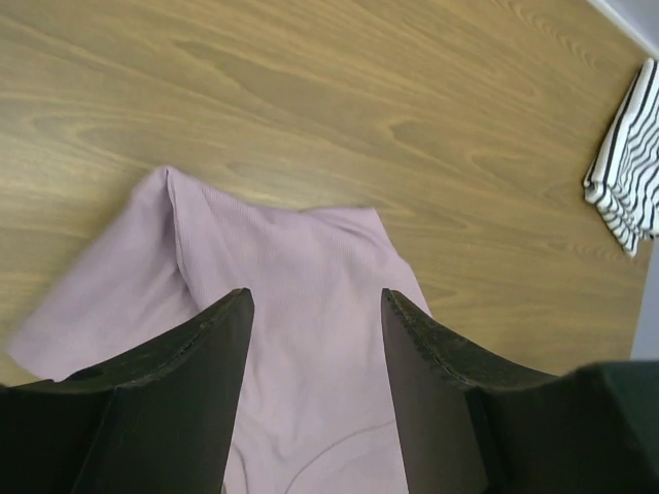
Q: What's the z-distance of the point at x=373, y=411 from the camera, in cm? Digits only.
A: 39.8
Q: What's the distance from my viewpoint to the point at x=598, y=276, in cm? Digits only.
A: 57.5
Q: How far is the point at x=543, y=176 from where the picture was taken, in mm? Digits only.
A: 487
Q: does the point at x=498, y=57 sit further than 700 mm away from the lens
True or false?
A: false
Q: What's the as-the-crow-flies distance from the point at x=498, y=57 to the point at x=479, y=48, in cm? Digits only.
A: 3.1
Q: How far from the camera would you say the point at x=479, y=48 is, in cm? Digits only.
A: 41.3
